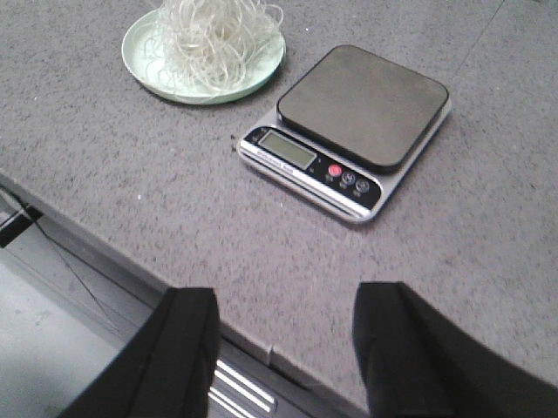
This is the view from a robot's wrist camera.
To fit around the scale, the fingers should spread 142 mm.
